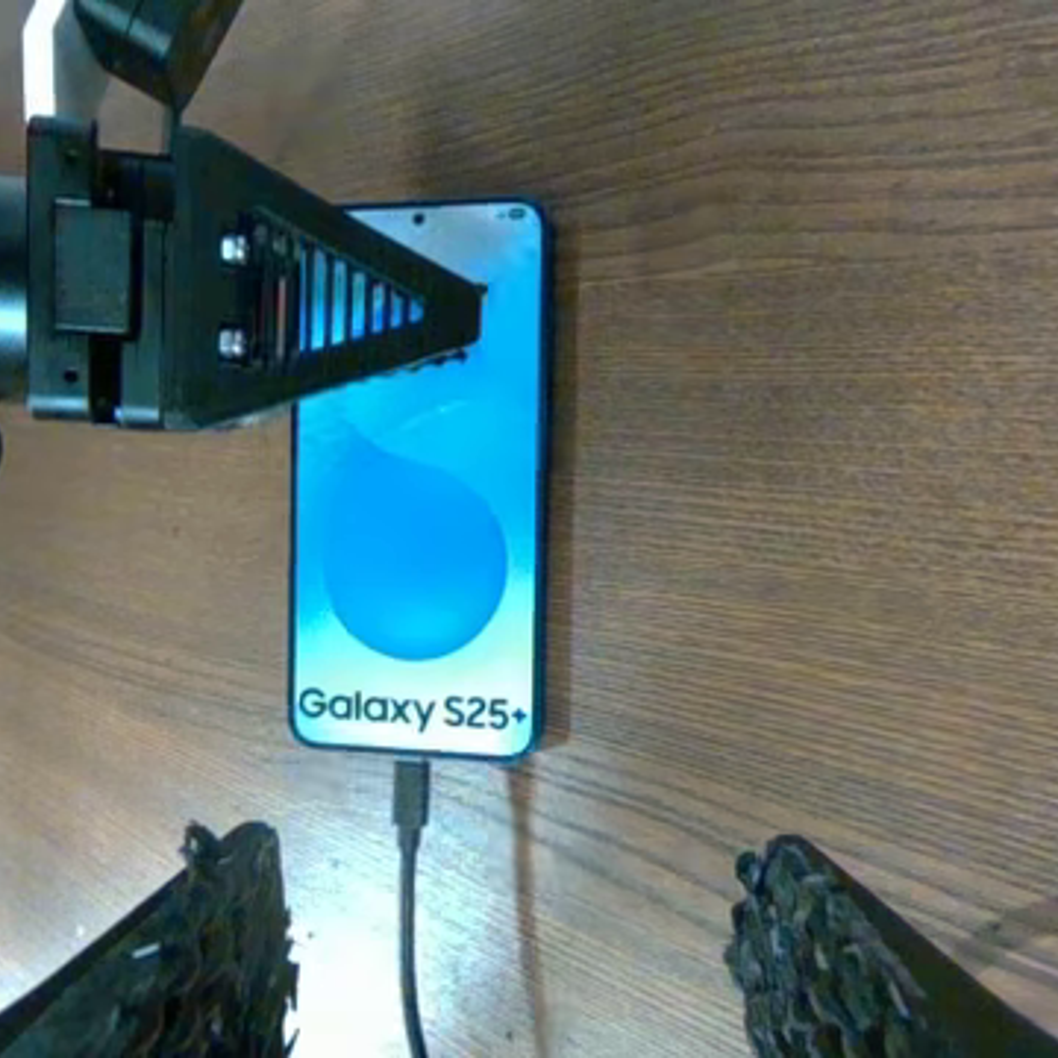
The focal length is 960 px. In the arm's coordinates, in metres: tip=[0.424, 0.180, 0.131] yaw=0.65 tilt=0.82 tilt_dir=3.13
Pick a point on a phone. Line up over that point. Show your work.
Phone: pixel (421, 442)
Spot straight below the gripper: (957, 710)
Offset right in the picture ≈ -0.142 m
Offset up in the picture ≈ 0.066 m
Picture right, in the arm's axes = (cos(yaw), sin(yaw)) = (cos(0.65), sin(0.65)) = (0.796, 0.605)
Picture up, in the arm's axes = (-sin(yaw), cos(yaw)) = (-0.605, 0.796)
Move = offset right * picture right + offset up * picture up = -0.142 * (0.796, 0.605) + 0.066 * (-0.605, 0.796) = (-0.153, -0.033) m
New position = tip + move = (0.424, 0.180) + (-0.153, -0.033) = (0.271, 0.147) m
Length of the move = sqrt((-0.153)^2 + (-0.033)^2) = 0.157 m
Lined up before moving (within 0.02 m)? 0.157 >= 0.02, so no
